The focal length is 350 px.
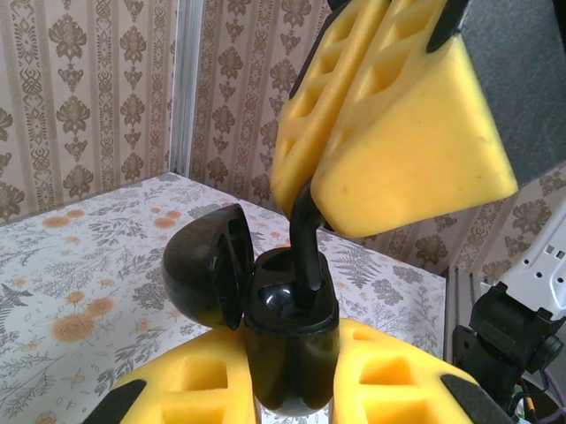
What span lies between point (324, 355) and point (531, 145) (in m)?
0.062

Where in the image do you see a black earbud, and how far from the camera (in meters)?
(305, 235), 0.081 meters

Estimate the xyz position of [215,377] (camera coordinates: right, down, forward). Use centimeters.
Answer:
(-1.6, 3.7, 7.6)

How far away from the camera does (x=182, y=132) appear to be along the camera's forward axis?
0.908 m

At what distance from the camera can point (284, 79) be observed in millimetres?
765

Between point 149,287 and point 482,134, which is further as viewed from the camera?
point 149,287

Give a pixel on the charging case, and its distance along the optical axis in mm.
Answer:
(289, 348), 74 mm

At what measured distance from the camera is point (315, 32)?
70.5 cm

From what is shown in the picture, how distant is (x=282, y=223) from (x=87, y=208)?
394 millimetres

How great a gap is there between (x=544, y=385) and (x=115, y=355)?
567 millimetres

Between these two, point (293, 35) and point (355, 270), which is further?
point (293, 35)

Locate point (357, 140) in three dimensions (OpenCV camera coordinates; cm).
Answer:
(1.4, -1.4, 6.5)

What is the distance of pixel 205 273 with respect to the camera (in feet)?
0.253

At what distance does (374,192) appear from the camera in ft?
0.225

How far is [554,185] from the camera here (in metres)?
0.614

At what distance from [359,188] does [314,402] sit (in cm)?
5.1

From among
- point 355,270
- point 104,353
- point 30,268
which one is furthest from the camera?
point 355,270

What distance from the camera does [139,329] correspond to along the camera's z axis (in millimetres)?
434

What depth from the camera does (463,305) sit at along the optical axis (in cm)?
61.8
